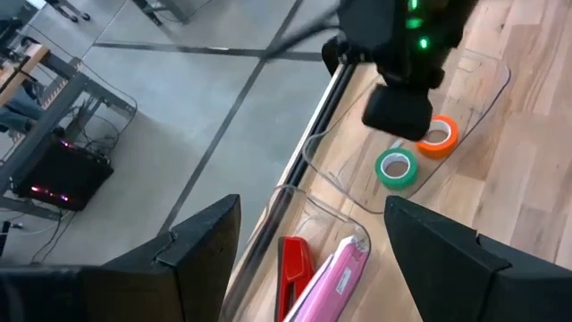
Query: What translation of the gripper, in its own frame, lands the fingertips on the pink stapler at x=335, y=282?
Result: 4.8 cm right, 20.3 cm down, 18.7 cm forward
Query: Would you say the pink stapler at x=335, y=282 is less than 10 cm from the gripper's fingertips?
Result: no
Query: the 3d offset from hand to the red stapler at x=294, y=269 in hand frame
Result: 0.1 cm left, 23.4 cm down, 24.6 cm forward
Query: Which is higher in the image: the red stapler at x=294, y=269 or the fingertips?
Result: the fingertips
